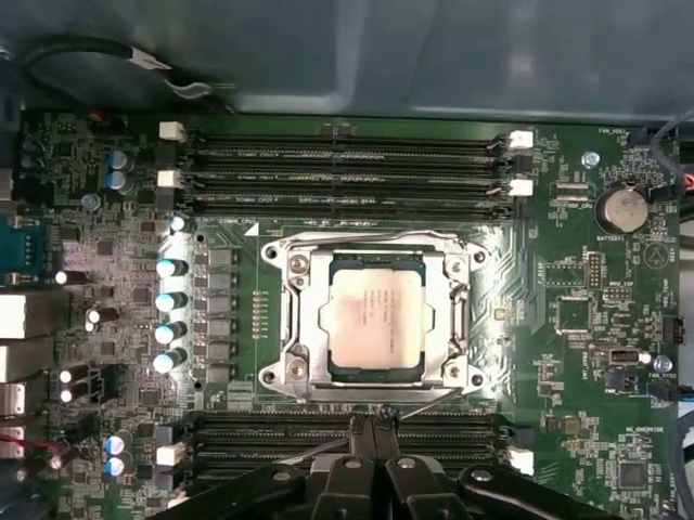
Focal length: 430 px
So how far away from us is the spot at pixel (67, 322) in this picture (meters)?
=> 0.192 m
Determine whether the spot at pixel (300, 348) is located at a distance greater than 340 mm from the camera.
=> no
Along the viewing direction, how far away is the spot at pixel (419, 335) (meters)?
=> 0.190 m
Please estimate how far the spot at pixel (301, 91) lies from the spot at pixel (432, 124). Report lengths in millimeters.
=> 61 mm
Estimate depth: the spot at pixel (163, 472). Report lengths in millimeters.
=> 175 mm
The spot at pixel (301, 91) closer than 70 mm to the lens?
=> no
